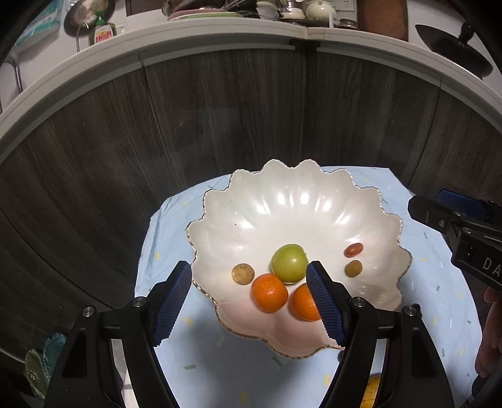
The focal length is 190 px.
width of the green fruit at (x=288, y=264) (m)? 0.042
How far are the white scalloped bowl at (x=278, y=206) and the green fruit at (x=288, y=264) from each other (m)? 0.124
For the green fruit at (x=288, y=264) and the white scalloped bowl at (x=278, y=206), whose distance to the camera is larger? white scalloped bowl
